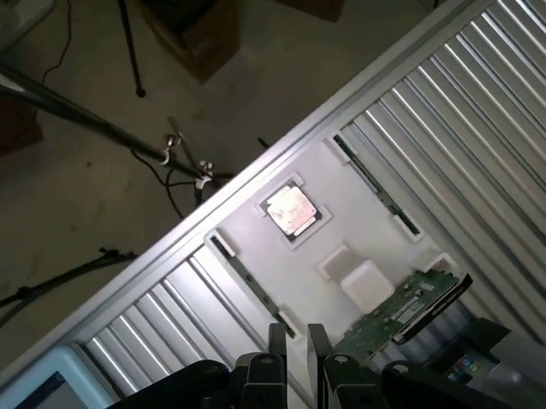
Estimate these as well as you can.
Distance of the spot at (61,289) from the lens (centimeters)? 123.1cm
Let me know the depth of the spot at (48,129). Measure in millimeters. 1278mm
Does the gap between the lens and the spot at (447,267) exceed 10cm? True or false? true
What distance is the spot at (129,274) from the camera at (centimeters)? 38.2cm
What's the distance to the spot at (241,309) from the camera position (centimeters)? 37.8cm
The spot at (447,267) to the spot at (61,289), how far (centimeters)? 133.3cm
